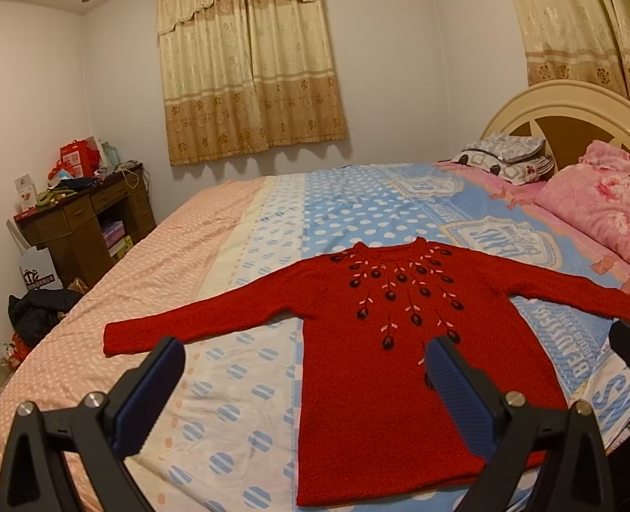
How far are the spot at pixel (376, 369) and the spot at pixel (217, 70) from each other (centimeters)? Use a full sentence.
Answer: The spot at pixel (376, 369) and the spot at pixel (217, 70) are 243.1 centimeters apart.
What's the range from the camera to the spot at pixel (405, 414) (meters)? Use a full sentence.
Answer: From the viewpoint of this photo, the spot at pixel (405, 414) is 0.290 meters away.
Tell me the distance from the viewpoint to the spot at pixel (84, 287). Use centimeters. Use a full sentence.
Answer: Along the camera's viewing axis, the spot at pixel (84, 287) is 139.4 centimeters out.
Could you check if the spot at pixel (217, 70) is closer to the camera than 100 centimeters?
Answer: no
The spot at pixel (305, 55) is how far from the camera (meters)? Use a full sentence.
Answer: The camera sees the spot at pixel (305, 55) at a depth of 1.897 meters.
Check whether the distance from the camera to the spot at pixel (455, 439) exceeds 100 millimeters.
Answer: yes
